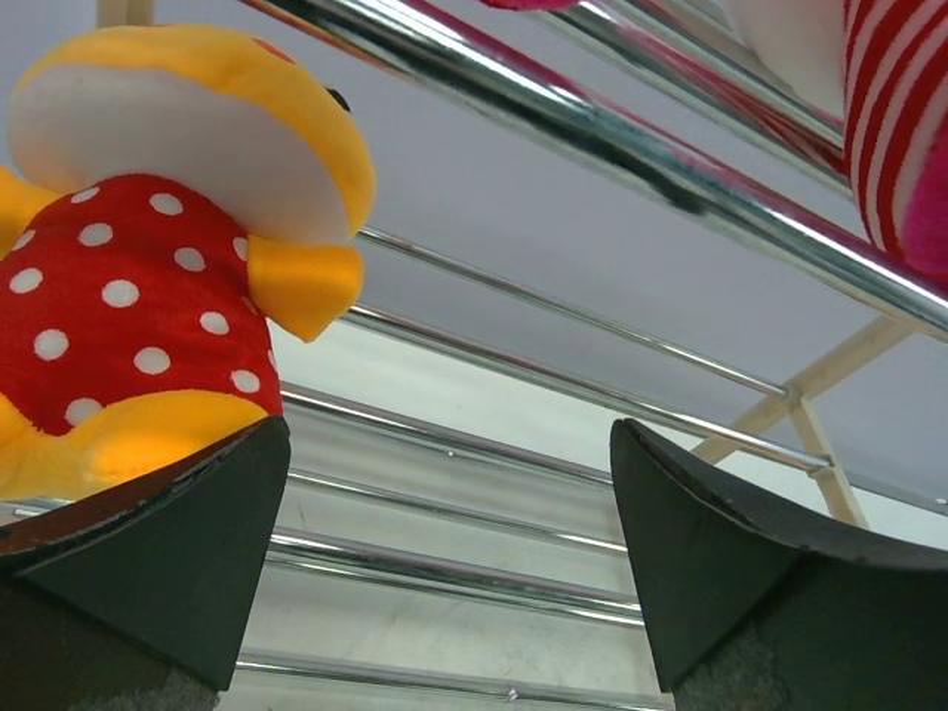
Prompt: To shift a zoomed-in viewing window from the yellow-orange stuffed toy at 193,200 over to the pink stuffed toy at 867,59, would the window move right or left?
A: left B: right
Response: B

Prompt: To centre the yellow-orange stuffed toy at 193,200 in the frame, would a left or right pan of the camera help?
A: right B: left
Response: B

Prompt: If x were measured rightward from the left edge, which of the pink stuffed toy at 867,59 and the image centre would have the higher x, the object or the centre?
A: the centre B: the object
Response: B

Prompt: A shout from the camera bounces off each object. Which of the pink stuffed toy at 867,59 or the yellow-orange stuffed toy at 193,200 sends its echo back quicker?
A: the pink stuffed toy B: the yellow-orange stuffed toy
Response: A

